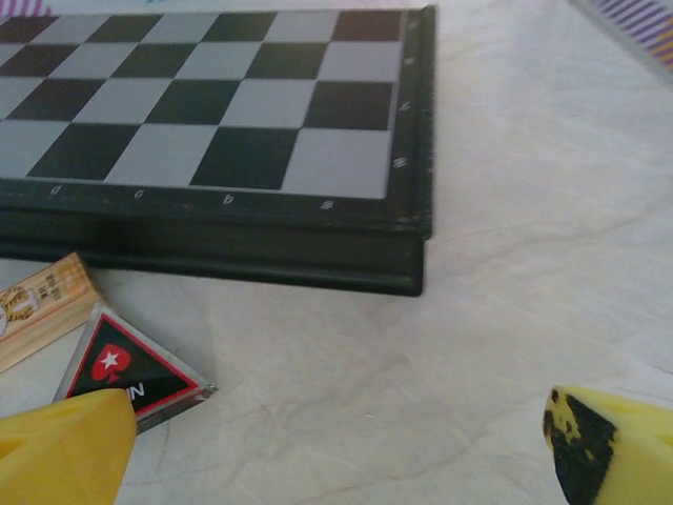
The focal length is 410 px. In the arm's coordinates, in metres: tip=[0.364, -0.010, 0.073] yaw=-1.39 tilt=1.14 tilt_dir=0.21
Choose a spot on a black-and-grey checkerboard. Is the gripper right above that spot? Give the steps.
Black-and-grey checkerboard: at (210, 104)
Spot straight below the gripper: (349, 469)
Gap right in the image ≈ -0.062 m
Gap up in the image ≈ 0.155 m
Image right, in the arm's axes = (cos(yaw), sin(yaw)) = (cos(-1.39), sin(-1.39)) = (0.180, -0.984)
Image up, in the arm's axes = (-sin(yaw), cos(yaw)) = (0.984, 0.180)
Move = gap right · image right + gap up · image up = -0.062 · (0.180, -0.984) + 0.155 · (0.984, 0.180) = (0.141, 0.089) m
Target = tip + move = (0.364, -0.010) + (0.141, 0.089) = (0.505, 0.079) m
Distance to move = √(0.141² + 0.089²) = 0.167 m
Lined up (within 0.02 m)? 0.167 ≥ 0.02, so no
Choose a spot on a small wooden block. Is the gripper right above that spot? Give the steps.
Small wooden block: at (37, 305)
Spot straight below the gripper: (349, 469)
Gap right in the image ≈ -0.128 m
Gap up in the image ≈ 0.060 m
Image right, in the arm's axes = (cos(yaw), sin(yaw)) = (cos(-1.39), sin(-1.39)) = (0.180, -0.984)
Image up, in the arm's axes = (-sin(yaw), cos(yaw)) = (0.984, 0.180)
Move = gap right · image right + gap up · image up = -0.128 · (0.180, -0.984) + 0.060 · (0.984, 0.180) = (0.036, 0.137) m
Target = tip + move = (0.364, -0.010) + (0.036, 0.137) = (0.400, 0.127) m
Distance to move = √(0.036² + 0.137²) = 0.142 m
Lined up (within 0.02 m)? 0.142 ≥ 0.02, so no
